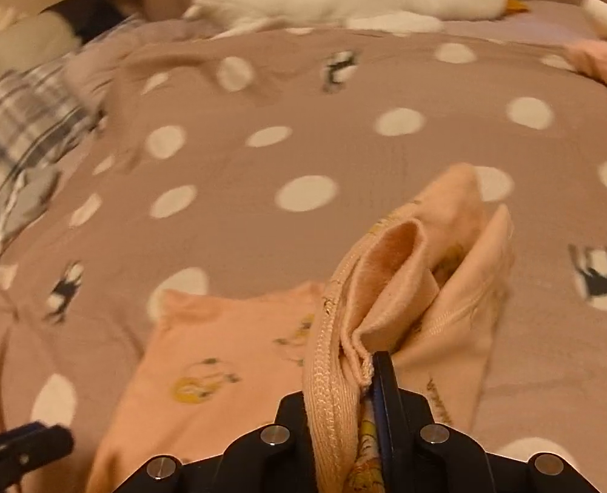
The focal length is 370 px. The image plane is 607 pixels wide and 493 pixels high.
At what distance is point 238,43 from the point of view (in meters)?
0.653

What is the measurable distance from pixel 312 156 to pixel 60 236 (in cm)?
42.2

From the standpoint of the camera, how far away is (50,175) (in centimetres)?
70.1

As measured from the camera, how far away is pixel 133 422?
0.224 metres

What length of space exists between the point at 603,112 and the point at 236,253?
56.5cm

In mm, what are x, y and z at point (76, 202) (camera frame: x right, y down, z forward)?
(-423, -86, 600)

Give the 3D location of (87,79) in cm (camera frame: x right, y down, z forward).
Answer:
(-62.9, -47.7, 86.3)

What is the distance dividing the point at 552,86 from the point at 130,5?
177.3cm

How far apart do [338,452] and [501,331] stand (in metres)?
0.212

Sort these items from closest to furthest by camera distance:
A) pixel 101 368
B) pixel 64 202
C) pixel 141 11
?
1. pixel 101 368
2. pixel 64 202
3. pixel 141 11

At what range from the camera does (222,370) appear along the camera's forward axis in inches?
10.30

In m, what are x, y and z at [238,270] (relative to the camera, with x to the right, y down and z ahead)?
(-0.063, 0.022, 0.360)

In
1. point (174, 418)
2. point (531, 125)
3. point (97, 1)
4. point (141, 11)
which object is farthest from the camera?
point (141, 11)

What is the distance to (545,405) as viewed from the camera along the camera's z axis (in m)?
0.191

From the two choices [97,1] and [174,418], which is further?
[97,1]

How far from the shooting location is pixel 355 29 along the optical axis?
0.644 m

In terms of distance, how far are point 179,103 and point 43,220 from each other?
34.4 centimetres

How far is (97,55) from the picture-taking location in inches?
34.68

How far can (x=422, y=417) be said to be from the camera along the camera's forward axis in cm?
8.3

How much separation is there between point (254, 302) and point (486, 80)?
19.36 inches

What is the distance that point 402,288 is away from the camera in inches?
4.96

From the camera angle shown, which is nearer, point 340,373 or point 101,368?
point 340,373

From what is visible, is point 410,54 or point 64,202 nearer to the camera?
point 410,54
